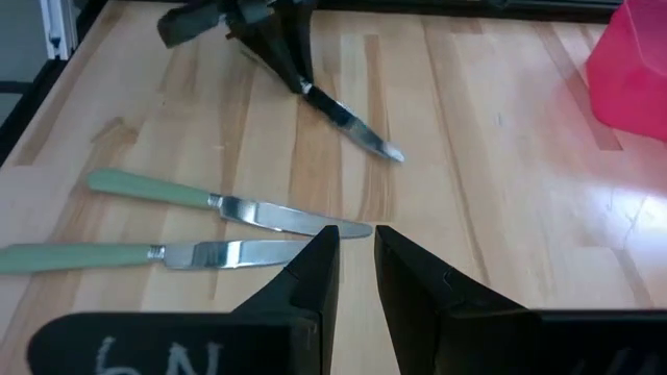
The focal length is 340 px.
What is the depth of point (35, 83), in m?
0.319
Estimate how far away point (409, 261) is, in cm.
8.0
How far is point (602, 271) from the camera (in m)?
0.250
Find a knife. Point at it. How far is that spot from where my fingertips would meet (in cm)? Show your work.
Where the fingertips would meet: pixel (364, 245), depth ≈ 10.9 cm
Knife: pixel (267, 215), depth ≈ 25.8 cm
Ahead = object depth − fingertip depth = 25.8 − 10.9 = 14.9 cm
Right of the fingertips ≈ -5.9 cm
Down from the fingertips ≈ 0.3 cm
Distance = √(ahead² + right² + down²) = √(14.9² + (-5.9)² + 0.3²) = 16.0 cm
